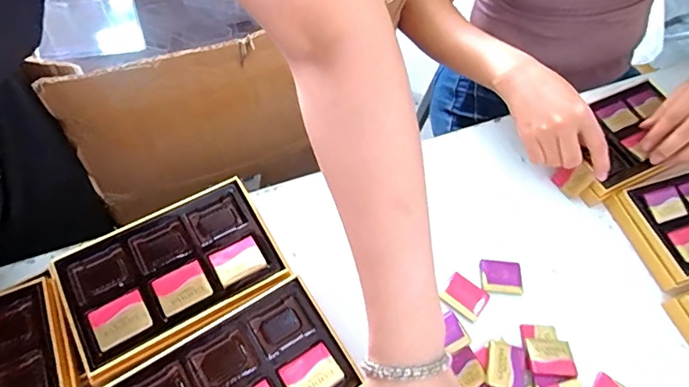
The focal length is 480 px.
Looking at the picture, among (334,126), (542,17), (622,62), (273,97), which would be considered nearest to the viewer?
(334,126)

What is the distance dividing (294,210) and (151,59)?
20.4 centimetres

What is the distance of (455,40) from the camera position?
1.854ft

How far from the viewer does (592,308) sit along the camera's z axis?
18.57 inches

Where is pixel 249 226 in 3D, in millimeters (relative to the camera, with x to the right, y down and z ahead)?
(-82, 28, 410)

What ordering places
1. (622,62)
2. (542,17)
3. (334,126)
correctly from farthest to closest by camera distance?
(622,62), (542,17), (334,126)

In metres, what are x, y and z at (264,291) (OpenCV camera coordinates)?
(-0.065, 0.079, 0.388)

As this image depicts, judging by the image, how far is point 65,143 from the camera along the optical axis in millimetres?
500

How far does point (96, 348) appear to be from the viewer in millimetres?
352

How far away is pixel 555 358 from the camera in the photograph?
43.0 centimetres

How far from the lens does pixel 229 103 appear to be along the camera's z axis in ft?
1.76

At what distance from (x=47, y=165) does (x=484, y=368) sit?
46.0 cm

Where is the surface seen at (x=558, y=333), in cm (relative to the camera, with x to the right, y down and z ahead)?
(19.9, 13.0, 45.6)

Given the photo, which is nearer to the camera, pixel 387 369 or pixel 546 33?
pixel 387 369

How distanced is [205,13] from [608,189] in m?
0.80

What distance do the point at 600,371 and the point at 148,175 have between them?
1.710ft

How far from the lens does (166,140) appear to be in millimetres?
542

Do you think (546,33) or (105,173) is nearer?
(105,173)

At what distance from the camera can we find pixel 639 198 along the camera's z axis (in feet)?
1.66

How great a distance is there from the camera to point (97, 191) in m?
0.59

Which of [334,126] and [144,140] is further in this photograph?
[144,140]

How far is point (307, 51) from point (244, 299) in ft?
0.67
